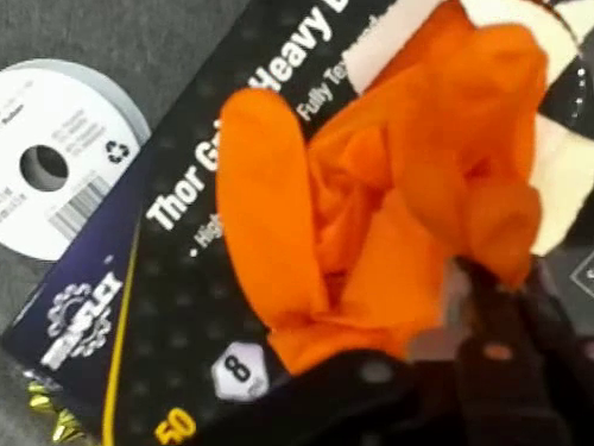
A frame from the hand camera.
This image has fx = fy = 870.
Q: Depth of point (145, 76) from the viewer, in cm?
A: 36.1 centimetres
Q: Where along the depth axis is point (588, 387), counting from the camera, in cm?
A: 11.7 centimetres
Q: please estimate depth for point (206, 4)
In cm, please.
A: 34.6 centimetres
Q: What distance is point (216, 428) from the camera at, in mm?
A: 108 millimetres
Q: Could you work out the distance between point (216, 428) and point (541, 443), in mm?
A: 39 millimetres
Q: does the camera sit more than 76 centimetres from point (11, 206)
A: no
